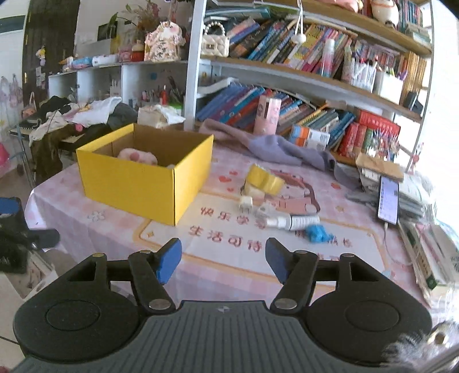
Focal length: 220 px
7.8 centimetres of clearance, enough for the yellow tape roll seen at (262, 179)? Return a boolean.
True

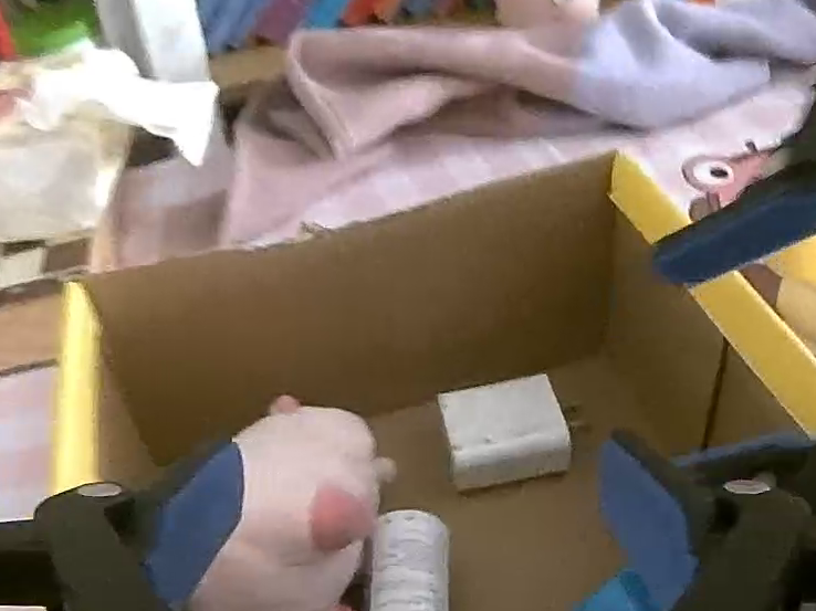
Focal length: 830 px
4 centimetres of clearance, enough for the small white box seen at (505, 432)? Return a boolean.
False

